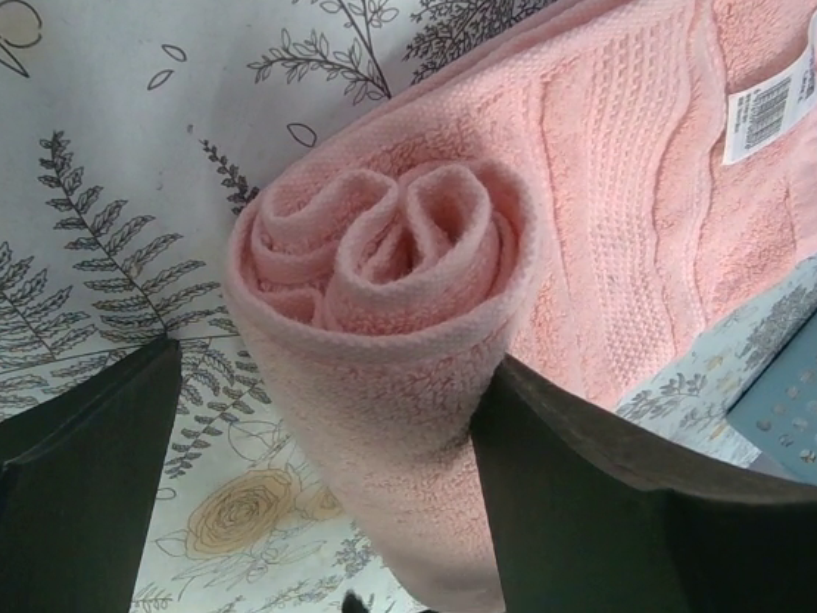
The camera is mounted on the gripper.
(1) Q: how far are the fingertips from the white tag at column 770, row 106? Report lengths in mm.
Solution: The fingertips are 161 millimetres from the white tag at column 770, row 106.
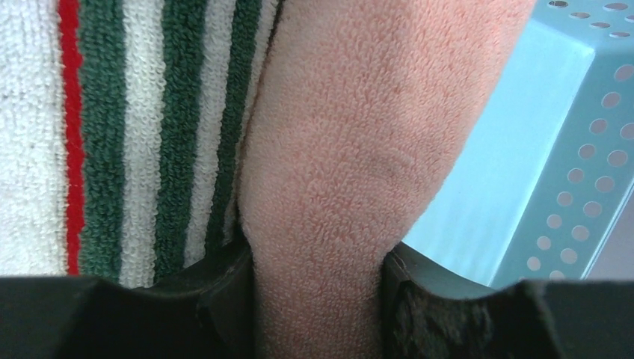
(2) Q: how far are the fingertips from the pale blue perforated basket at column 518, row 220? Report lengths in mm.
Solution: The fingertips are 128 millimetres from the pale blue perforated basket at column 518, row 220.
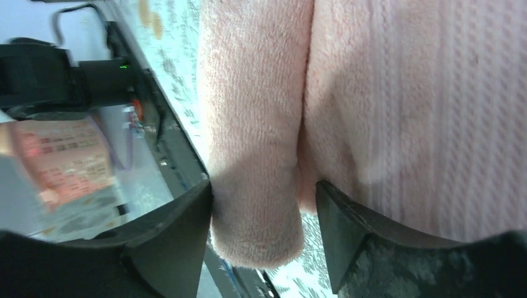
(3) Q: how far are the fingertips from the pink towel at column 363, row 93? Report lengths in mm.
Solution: The fingertips are 70 millimetres from the pink towel at column 363, row 93.
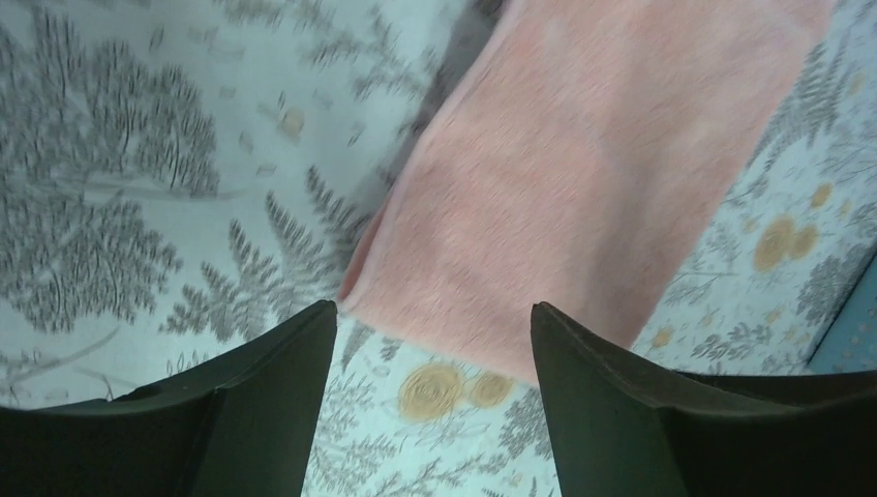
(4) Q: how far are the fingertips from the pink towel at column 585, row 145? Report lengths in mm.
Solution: The fingertips are 118 millimetres from the pink towel at column 585, row 145.
